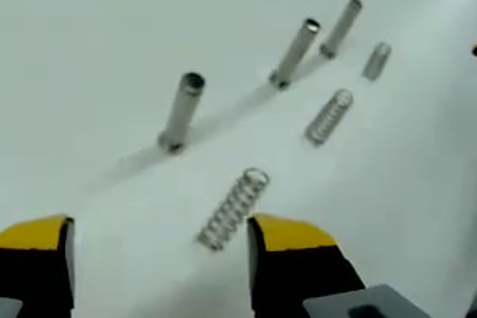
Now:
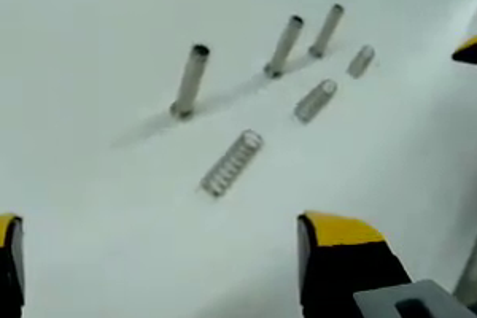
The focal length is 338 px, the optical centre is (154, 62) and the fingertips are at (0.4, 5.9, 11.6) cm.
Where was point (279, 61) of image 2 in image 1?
[287, 69]
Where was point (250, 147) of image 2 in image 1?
[255, 187]
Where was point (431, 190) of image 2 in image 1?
[448, 210]
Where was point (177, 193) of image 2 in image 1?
[169, 248]
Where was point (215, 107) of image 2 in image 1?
[212, 132]
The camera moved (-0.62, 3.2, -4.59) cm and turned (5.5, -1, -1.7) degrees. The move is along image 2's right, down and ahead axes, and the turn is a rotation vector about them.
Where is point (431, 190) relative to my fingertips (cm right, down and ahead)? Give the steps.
Match in image 1: (448, 210)
Lens distortion: too large to triangulate
Estimated depth ≈ 20.3 cm
Right of the camera ≈ 24.0 cm
Down from the camera ≈ 11.1 cm
From the fingertips = (right, down, depth) − fingertips = (24.0, 11.1, 20.3) − (0.4, 5.9, 11.6) = (23.6, 5.2, 8.7) cm
Between the fingers? no
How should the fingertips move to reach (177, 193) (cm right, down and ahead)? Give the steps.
Match in image 1: (169, 248)
Lens distortion: too large to triangulate
Estimated depth ≈ 19.1 cm
Right of the camera ≈ 1.4 cm
Down from the camera ≈ 7.8 cm
From the fingertips = (right, down, depth) − fingertips = (1.4, 7.8, 19.1) − (0.4, 5.9, 11.6) = (1.0, 1.9, 7.5) cm
Between the fingers? no
